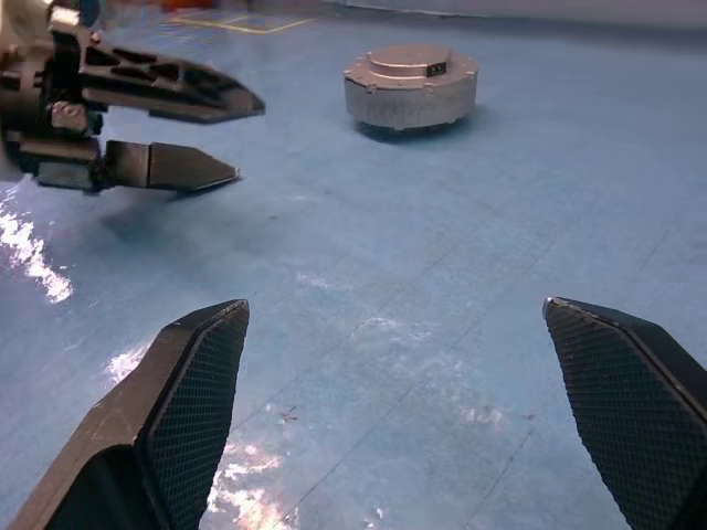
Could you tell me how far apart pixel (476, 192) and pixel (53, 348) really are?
221 mm.
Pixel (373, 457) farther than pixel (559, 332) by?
39 mm.
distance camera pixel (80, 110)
194 mm.
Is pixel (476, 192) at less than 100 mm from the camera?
Nope.
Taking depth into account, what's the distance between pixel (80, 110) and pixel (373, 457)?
190 mm.
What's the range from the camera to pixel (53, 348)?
179 mm.
